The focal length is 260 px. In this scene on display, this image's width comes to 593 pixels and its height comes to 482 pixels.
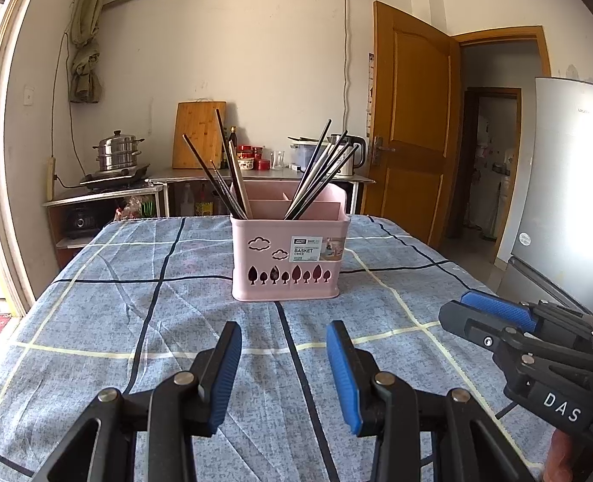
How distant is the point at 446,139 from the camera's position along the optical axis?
1567 mm

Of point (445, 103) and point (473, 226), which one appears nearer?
point (445, 103)

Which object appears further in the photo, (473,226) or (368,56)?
(473,226)

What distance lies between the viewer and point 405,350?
0.256 meters

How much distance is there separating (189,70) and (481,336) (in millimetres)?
1827

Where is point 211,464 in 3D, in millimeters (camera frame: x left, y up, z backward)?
(57, -155, -127)

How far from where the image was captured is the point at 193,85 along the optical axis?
1.361m

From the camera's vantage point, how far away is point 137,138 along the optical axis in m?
1.368

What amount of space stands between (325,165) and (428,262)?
32.9cm

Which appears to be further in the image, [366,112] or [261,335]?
[366,112]

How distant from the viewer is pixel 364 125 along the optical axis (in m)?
1.750

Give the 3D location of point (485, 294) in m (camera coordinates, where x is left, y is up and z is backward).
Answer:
(-0.129, -0.033, -0.142)

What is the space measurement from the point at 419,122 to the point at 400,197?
0.532 m

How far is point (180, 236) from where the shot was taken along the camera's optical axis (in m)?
0.504

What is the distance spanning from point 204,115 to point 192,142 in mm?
180

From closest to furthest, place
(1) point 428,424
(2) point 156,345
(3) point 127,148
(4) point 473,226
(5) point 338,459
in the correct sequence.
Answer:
(1) point 428,424 < (5) point 338,459 < (2) point 156,345 < (3) point 127,148 < (4) point 473,226

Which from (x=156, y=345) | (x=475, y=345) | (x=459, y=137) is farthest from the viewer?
(x=459, y=137)

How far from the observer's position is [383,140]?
1453mm

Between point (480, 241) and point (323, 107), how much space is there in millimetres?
2905

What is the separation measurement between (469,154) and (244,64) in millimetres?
2841

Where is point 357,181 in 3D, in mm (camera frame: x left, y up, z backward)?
(-327, 323, -1367)

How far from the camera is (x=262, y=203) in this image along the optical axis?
0.337 m

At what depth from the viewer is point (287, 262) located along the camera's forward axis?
1.070ft
